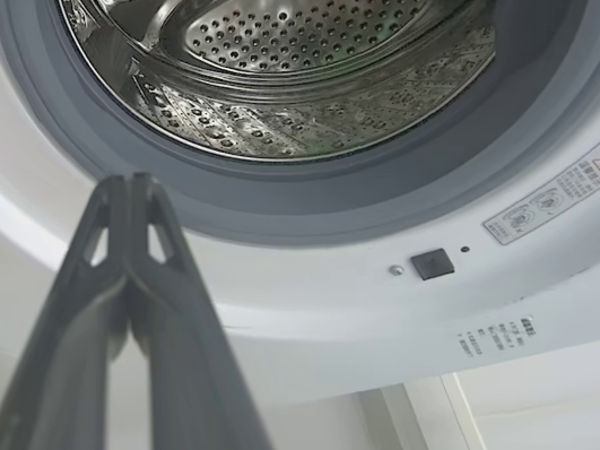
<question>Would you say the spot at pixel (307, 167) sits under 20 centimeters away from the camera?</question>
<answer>No.</answer>
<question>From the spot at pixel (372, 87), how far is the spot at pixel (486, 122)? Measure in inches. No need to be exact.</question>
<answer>~15 inches.</answer>
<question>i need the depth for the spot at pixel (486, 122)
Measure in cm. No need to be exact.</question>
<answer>~37 centimeters.</answer>
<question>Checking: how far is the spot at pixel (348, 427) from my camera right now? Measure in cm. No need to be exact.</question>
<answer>~158 centimeters.</answer>
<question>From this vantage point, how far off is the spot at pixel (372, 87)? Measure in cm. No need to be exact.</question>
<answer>~73 centimeters.</answer>
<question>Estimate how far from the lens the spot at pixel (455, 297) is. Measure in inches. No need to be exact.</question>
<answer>~17 inches.</answer>
